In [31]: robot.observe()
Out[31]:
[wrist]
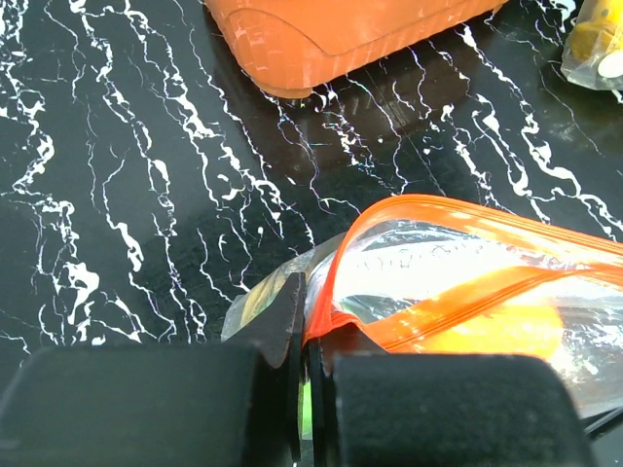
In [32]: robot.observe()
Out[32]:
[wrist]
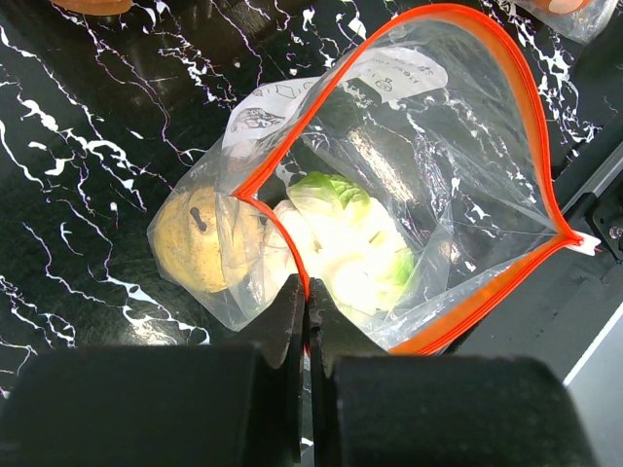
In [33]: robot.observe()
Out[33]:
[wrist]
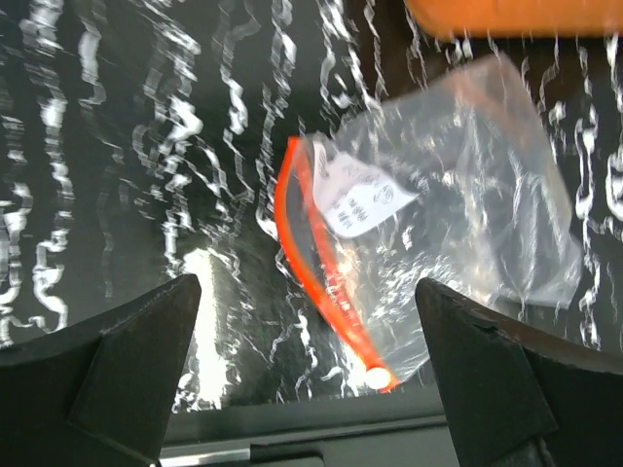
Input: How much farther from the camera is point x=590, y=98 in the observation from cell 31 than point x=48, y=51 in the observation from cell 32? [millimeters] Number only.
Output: 127
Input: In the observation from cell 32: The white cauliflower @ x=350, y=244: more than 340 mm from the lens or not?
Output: No.
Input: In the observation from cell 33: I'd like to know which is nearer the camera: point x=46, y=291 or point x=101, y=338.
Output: point x=101, y=338
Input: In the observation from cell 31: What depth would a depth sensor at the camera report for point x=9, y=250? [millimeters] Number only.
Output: 362
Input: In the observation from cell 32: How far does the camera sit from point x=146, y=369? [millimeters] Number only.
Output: 34
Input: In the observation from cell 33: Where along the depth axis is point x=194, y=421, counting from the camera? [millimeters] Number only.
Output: 371
